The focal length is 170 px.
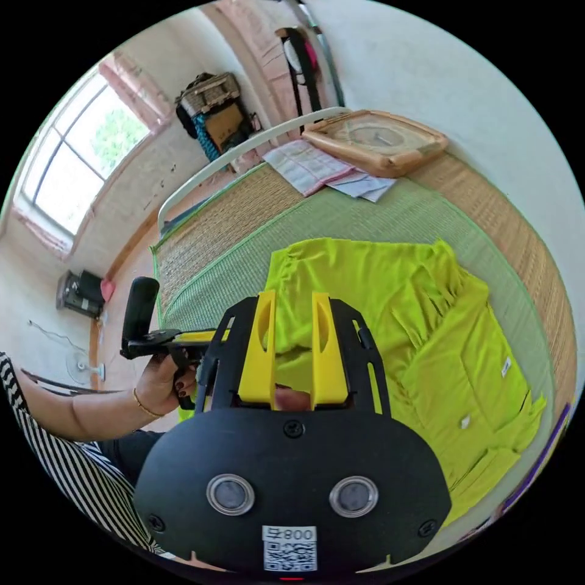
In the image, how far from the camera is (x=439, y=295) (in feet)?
0.691

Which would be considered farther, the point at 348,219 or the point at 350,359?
the point at 348,219

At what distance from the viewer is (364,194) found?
1.090 feet

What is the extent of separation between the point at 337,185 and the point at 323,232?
0.151 metres

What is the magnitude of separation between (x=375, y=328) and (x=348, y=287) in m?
0.078

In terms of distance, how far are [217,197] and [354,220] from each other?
47.4 cm

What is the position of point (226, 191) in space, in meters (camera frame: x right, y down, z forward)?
(-0.238, -0.366, 0.504)

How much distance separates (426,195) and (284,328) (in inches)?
17.44

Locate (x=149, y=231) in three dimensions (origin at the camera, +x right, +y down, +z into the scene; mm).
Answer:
(-2480, -1111, 2148)

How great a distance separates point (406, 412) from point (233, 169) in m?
2.452

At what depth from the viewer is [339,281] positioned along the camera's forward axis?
0.902 feet

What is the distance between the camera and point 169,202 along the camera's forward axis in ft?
1.521

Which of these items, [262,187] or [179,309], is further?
[262,187]

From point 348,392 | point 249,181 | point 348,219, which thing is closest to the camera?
point 348,392

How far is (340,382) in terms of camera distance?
6.3cm

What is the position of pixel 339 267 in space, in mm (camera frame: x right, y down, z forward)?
(76, -49, 284)

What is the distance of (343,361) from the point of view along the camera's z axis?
7.2cm

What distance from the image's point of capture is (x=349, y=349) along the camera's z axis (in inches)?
3.02

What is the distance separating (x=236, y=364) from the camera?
69 millimetres

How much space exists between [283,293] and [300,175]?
13.71 inches

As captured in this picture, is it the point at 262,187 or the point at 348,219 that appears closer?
the point at 348,219

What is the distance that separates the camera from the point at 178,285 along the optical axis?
40.9cm

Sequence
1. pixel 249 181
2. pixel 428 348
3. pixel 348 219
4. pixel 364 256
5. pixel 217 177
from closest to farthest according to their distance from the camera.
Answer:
pixel 428 348
pixel 364 256
pixel 348 219
pixel 249 181
pixel 217 177
